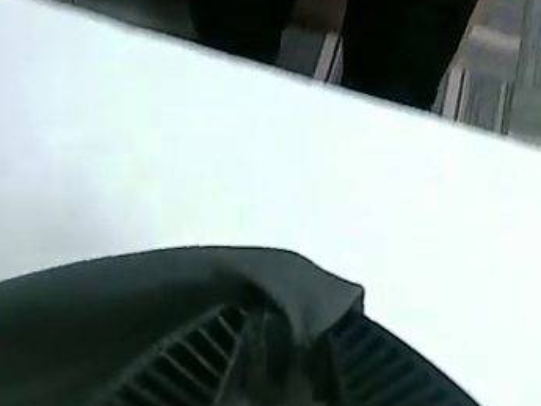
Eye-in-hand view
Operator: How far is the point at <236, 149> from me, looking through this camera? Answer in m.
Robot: 0.296
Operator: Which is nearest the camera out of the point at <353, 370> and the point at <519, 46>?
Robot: point at <353, 370>
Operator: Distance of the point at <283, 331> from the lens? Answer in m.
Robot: 0.124
